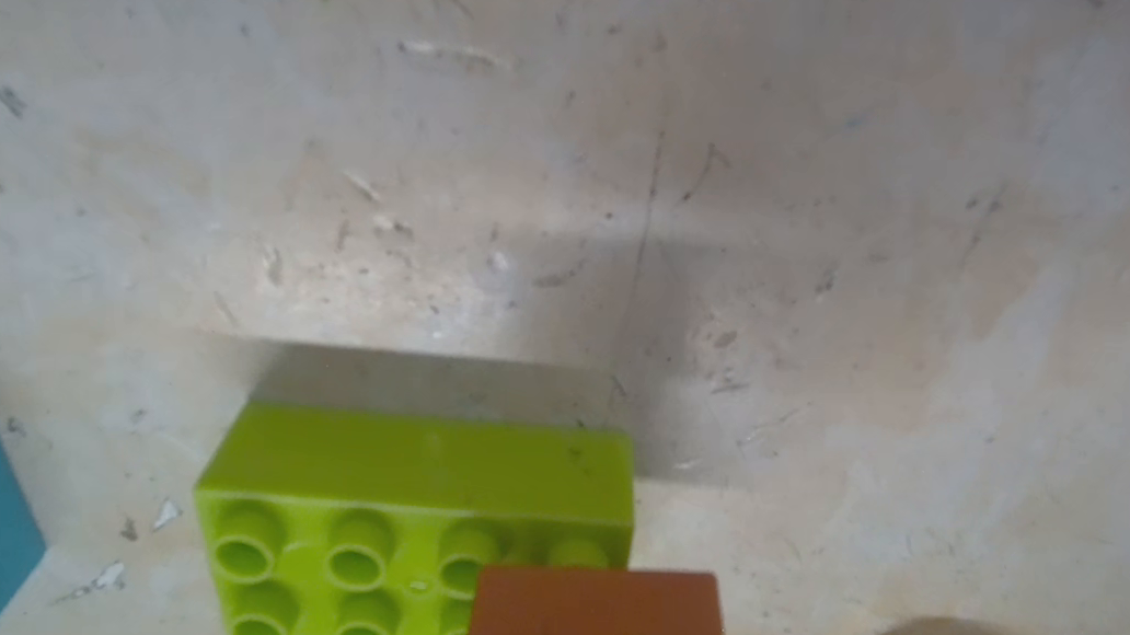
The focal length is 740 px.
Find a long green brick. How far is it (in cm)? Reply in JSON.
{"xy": [355, 509], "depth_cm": 10.5}
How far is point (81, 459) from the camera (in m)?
0.130
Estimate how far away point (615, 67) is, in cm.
9.4
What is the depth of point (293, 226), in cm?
10.6
